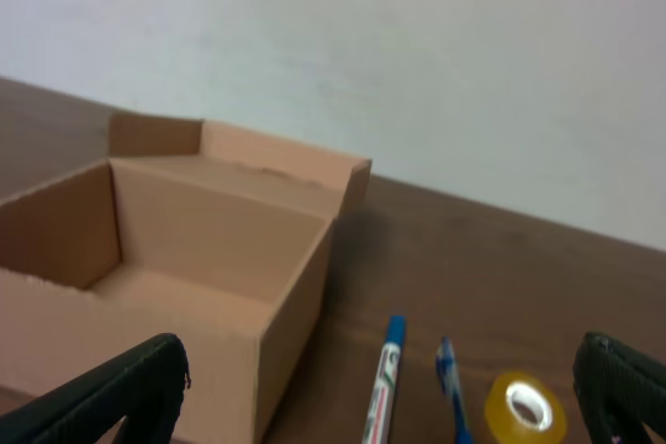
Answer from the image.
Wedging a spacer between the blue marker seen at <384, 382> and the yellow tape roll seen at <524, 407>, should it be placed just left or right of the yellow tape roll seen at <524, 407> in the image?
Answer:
Left.
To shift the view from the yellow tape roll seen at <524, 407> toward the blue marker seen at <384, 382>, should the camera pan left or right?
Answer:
Left.
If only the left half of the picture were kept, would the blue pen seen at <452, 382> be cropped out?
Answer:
Yes.
